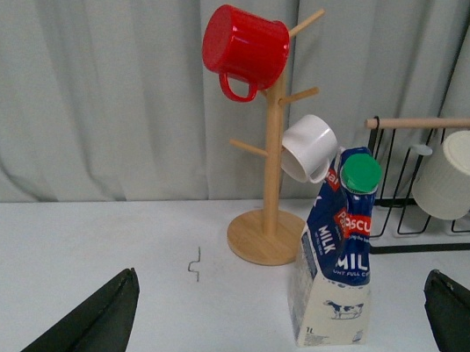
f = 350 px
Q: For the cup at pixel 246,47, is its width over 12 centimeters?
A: no
